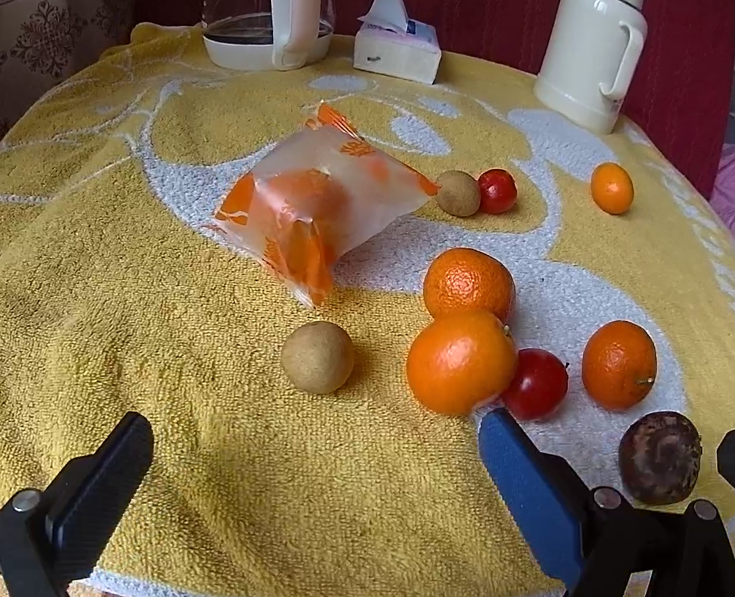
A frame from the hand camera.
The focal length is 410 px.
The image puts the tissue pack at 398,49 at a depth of 38 cm.
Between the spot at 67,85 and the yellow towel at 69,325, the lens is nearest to the yellow towel at 69,325.
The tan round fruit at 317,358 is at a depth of 14 cm.
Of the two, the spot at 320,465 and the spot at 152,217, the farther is the spot at 152,217.
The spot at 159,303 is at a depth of 16 cm.
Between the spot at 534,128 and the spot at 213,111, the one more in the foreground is the spot at 213,111.
